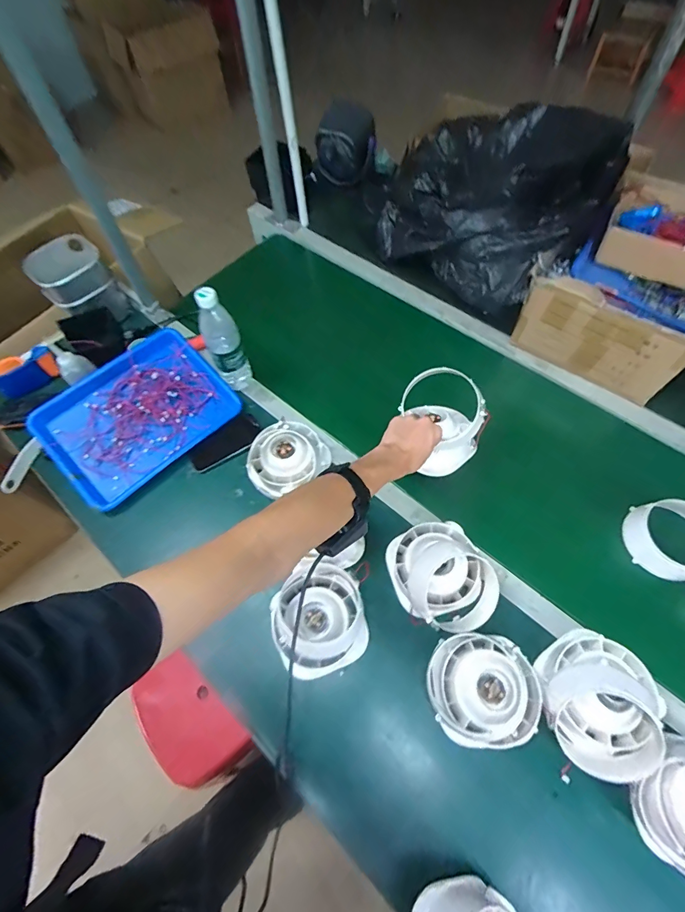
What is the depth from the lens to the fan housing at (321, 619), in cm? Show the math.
Opposite edges: (322, 560), (322, 677)
Physical size across the line of sight ≈ 17.4 cm
Apparent size = 677 - 560 = 117 px
Focal length ≈ 400 px
Distance from the camera = focal length · physical size / apparent size = 400 · 17.4 / 117 = 59.5 cm
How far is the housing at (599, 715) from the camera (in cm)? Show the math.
Opposite edges: (600, 634), (600, 781)
Physical size across the line of sight ≈ 19.7 cm
Apparent size = 781 - 634 = 147 px
Distance from the camera = focal length · physical size / apparent size = 400 · 19.7 / 147 = 53.6 cm
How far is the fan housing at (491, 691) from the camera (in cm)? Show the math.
Opposite edges: (484, 634), (484, 750)
Physical size across the line of sight ≈ 16.1 cm
Apparent size = 750 - 634 = 116 px
Distance from the camera = focal length · physical size / apparent size = 400 · 16.1 / 116 = 55.5 cm
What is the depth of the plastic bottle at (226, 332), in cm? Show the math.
Opposite edges: (203, 287), (240, 390)
Physical size across the line of sight ≈ 21.6 cm
Apparent size = √((240 - 203)² + (390 - 287)²) = 109 px
Distance from the camera = focal length · physical size / apparent size = 400 · 21.6 / 109 = 79.3 cm
